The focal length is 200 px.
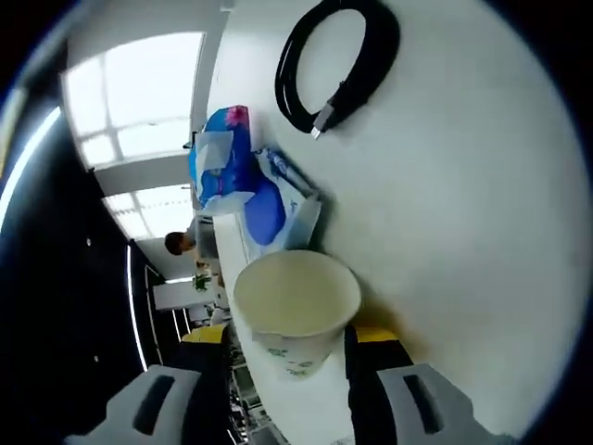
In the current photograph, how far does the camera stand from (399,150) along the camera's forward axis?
0.080 m

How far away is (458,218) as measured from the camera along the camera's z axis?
0.059 meters

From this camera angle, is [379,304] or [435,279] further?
[379,304]

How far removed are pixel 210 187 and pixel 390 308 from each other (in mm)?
226

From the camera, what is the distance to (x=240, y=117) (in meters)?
0.220

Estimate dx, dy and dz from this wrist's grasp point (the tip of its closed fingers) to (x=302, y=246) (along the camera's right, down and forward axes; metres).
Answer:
(0.008, -0.040, 0.028)

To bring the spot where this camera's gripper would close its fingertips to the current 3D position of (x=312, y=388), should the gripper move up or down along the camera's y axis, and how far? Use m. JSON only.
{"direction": "down", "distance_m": 0.153}

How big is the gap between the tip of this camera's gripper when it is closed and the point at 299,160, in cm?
12.5

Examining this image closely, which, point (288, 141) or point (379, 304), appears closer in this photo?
point (379, 304)

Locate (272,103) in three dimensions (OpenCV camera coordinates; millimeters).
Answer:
(-30, -170, 215)

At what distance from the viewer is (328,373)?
6.19 inches

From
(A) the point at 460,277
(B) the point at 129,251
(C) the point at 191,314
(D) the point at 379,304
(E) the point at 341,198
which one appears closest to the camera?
(A) the point at 460,277

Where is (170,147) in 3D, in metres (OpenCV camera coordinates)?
(-1.794, -1.224, 2.201)

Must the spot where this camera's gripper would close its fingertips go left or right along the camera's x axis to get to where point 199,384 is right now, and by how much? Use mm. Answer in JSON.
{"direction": "left", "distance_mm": 35}

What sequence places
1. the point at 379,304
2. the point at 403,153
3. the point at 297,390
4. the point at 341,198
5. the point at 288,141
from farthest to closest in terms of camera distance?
the point at 297,390 > the point at 288,141 > the point at 341,198 > the point at 379,304 > the point at 403,153

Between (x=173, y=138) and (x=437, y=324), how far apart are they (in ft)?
9.822

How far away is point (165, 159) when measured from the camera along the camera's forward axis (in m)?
2.276

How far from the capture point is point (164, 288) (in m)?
4.066

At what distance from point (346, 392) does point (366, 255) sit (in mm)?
136

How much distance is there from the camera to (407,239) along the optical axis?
0.084 meters

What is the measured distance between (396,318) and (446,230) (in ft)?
0.183

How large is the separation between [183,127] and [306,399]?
285.6 cm

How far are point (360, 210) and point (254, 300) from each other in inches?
3.17

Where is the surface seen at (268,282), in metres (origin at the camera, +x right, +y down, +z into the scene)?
(-0.016, 0.029, 0.113)

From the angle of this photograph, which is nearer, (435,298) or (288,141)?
(435,298)

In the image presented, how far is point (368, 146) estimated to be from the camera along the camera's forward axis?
99mm

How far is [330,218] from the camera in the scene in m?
0.140
